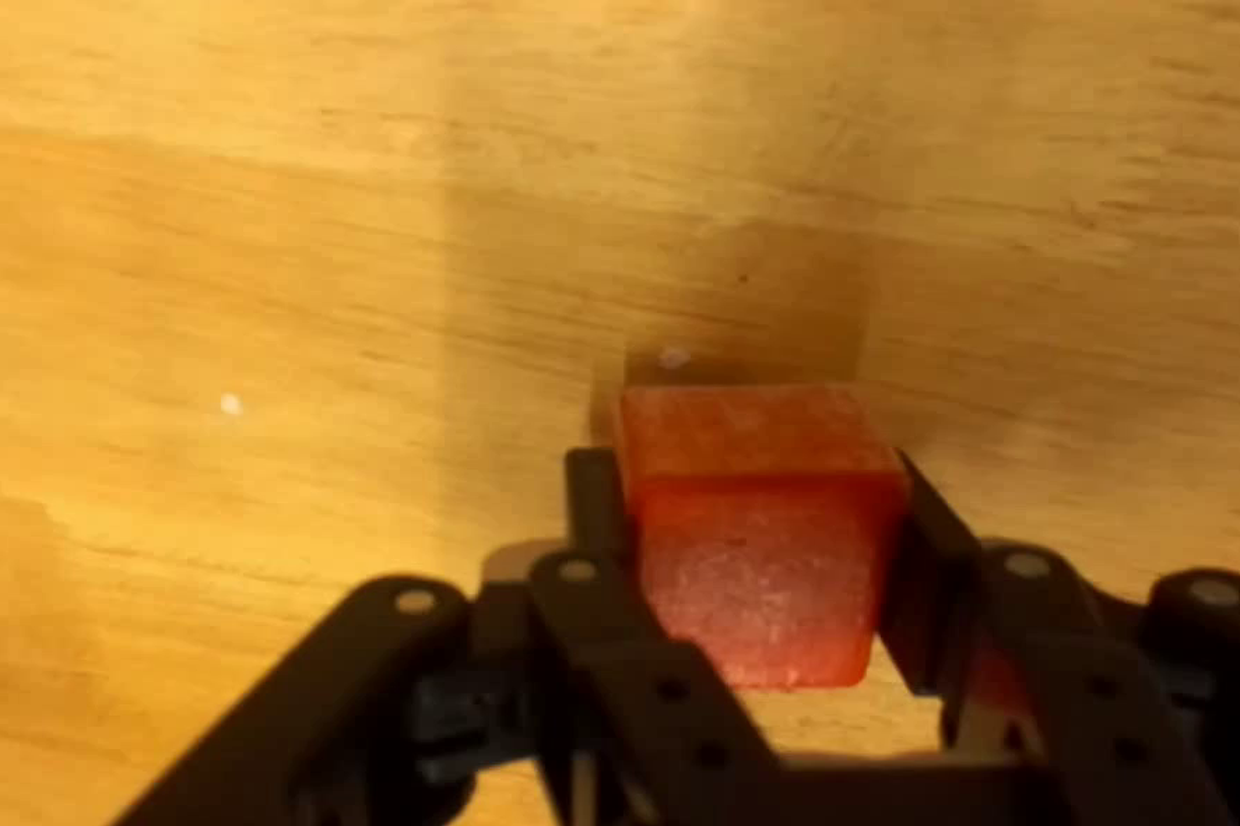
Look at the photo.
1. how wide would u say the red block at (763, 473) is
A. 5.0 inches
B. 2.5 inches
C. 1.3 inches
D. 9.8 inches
C. 1.3 inches
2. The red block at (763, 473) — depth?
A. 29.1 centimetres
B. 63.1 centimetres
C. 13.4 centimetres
C. 13.4 centimetres
